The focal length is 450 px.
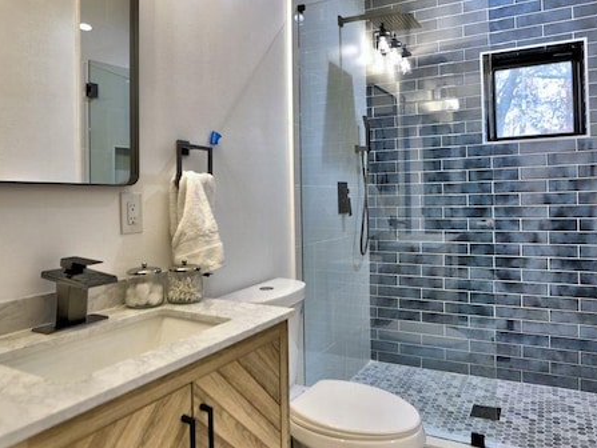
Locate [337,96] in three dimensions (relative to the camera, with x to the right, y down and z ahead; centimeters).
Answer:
(23, -76, 261)

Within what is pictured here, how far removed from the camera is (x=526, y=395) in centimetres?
264

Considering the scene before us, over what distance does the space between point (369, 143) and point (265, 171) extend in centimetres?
91

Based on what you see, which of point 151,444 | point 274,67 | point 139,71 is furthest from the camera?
point 274,67

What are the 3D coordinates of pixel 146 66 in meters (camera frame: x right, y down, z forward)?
(-0.51, -0.53, 1.48)

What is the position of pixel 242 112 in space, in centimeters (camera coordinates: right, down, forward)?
(-25, -49, 195)

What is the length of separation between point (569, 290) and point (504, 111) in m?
1.17

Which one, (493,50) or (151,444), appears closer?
(151,444)

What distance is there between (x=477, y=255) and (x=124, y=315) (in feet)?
7.19

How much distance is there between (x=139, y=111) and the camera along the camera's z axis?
1463 millimetres

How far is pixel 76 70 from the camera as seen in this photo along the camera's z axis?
1.29 m

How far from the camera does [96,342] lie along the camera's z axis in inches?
48.3

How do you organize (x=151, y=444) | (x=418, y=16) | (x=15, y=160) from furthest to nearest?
1. (x=418, y=16)
2. (x=15, y=160)
3. (x=151, y=444)

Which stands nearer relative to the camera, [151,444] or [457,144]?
[151,444]

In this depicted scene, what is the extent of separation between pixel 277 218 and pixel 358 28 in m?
1.32

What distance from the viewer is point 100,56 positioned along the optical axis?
1.34 metres

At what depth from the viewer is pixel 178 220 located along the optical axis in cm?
157

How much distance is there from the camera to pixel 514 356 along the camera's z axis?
2839mm

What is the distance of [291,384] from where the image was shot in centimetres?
203

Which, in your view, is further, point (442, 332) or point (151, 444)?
point (442, 332)

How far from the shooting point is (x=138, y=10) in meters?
1.43

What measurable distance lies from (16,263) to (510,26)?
2.90 meters

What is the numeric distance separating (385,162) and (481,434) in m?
1.53
